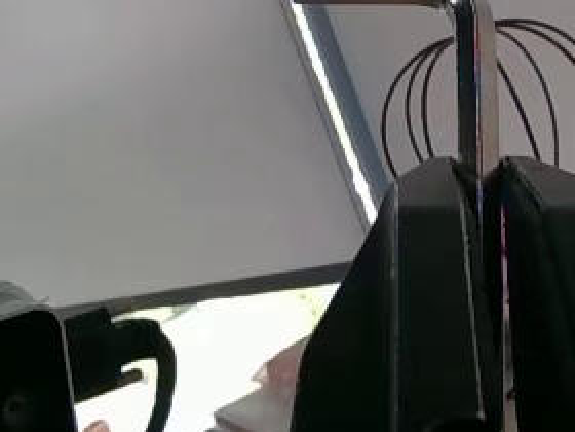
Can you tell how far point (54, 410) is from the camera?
About 7.1 in.
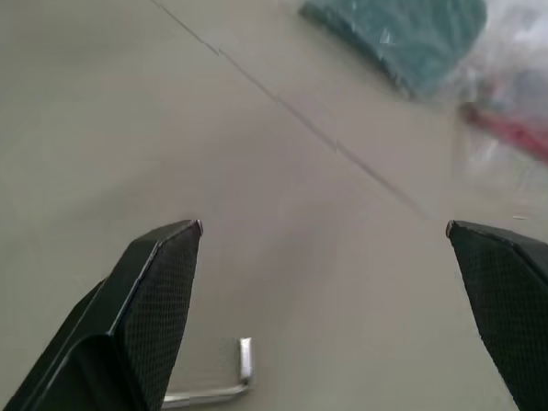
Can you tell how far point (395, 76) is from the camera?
About 14.6 in.
